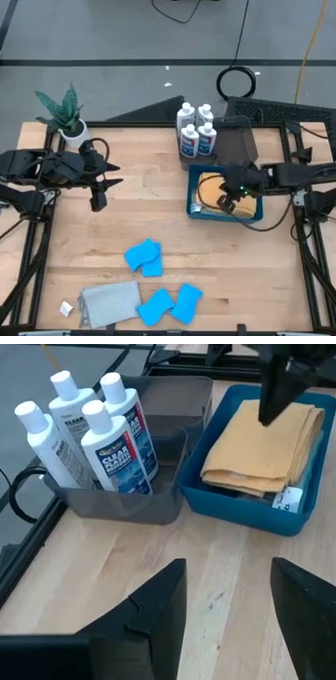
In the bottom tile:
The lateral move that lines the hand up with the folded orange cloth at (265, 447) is 9 cm right.
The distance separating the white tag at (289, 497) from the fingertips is 33 cm.
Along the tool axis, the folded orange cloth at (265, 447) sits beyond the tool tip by 35 cm.
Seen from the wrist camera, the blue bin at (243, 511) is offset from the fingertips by 5 cm right.
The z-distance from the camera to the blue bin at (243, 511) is 40 cm.
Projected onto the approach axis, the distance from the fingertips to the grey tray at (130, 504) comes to 31 cm.
